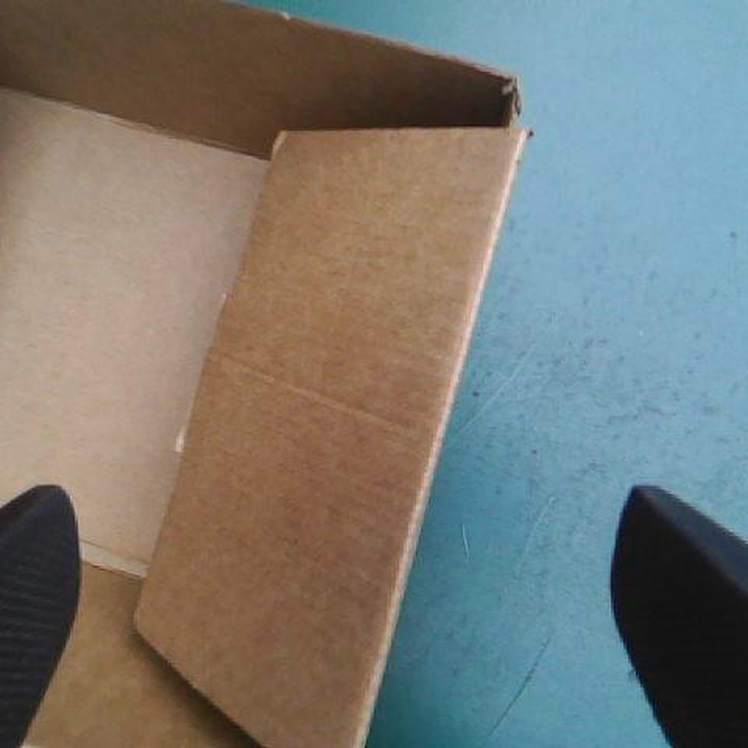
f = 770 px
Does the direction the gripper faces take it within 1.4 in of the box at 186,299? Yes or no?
No.
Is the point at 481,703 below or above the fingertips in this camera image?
In the camera image, the point at 481,703 is below the fingertips.
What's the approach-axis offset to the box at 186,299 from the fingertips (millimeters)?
Around 185 mm forward.
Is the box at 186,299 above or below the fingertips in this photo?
The box at 186,299 appears above the fingertips in the photo.
